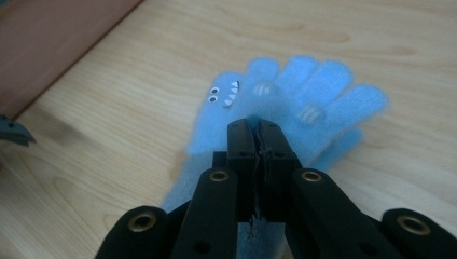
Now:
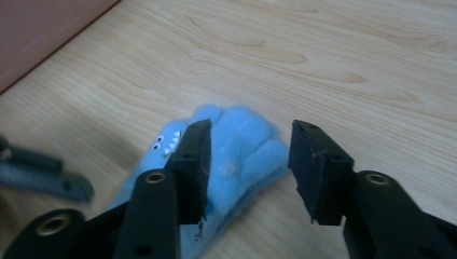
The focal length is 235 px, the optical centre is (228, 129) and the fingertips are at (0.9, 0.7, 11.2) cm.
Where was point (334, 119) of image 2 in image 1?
[392, 89]
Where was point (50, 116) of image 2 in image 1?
[94, 112]
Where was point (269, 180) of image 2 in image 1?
[345, 147]
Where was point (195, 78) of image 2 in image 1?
[240, 63]
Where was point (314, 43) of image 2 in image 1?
[354, 22]
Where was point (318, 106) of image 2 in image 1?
[372, 79]
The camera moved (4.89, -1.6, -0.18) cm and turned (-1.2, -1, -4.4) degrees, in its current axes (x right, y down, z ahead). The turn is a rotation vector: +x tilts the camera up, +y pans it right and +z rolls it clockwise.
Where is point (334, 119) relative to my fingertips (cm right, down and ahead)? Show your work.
In image 1: (392, 89)
Lens distortion: small
With the camera's turn undone = (392, 89) rotated by (1.2, 1, 4.4) degrees = (402, 96)
Shift in x = 402 − 334 = 68 px
Pixels from centre = 402 − 228 = 174 px
Depth = (focal length × move right − pixels from centre × move ahead) ÷ shift = (235 × 4.89 − 174 × (-0.18)) ÷ 68 = (1149.15 − (-31.32)) ÷ 68 = 1180.47 ÷ 68 = 17.4 cm
Right of the camera = (x − centre x) × depth ÷ focal length = (334 − 228) × 17.4 ÷ 235 = 7.8 cm
Down from the camera = (y − centre y) × depth ÷ focal length = (119 − 129) × 17.4 ÷ 235 = -0.7 cm
From the fingertips = (right, down, depth) − fingertips = (7.8, -0.7, 17.4) − (0.9, 0.7, 11.2) = (6.9, -1.4, 6.2) cm
Would the fingertips close on that exact spot? no
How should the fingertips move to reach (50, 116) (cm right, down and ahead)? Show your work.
In image 1: (94, 112)
Lens distortion: small
With the camera's turn undone = (94, 112) rotated by (1.2, 1, 4.4) degrees = (101, 97)
Shift in x = 101 − 50 = 51 px
Pixels from centre = 101 − 228 = -127 px
Depth = (focal length × move right − pixels from centre × move ahead) ÷ shift = (235 × 4.89 − (-127) × (-0.18)) ÷ 51 = (1149.15 − 22.86) ÷ 51 = 1126.29 ÷ 51 = 22.1 cm
Right of the camera ≈ -16.9 cm
Down from the camera ≈ -1.3 cm
From the fingertips = (right, down, depth) − fingertips = (-16.9, -1.3, 22.1) − (0.9, 0.7, 11.2) = (-17.8, -2.0, 10.9) cm
Would the fingertips close on that exact spot? no
